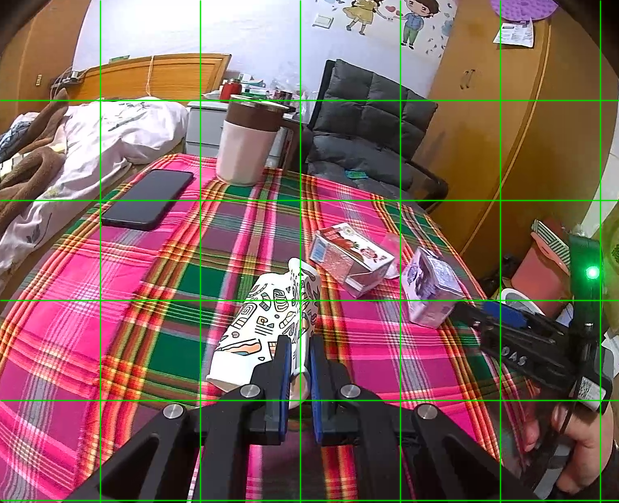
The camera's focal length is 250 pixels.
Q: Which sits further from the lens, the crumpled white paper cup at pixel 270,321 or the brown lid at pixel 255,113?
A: brown lid
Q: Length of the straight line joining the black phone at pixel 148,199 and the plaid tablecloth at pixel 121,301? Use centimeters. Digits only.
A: 16.3
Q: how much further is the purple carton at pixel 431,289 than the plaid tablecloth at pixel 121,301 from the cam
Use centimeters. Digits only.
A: 6.4
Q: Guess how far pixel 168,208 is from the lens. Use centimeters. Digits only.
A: 26.7
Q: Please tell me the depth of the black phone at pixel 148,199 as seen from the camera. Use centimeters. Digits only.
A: 26.2
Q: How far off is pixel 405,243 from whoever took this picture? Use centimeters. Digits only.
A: 37.2
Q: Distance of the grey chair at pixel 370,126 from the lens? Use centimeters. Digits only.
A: 81.0
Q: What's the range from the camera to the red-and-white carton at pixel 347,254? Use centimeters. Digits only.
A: 23.0
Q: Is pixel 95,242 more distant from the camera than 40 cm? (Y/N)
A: N
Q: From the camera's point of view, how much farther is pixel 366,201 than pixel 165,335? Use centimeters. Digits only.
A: 32.3
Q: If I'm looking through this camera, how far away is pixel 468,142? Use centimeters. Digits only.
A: 69.2
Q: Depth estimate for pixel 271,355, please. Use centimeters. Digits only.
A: 11.3
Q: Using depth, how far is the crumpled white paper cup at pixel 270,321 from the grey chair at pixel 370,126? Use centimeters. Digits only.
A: 87.8
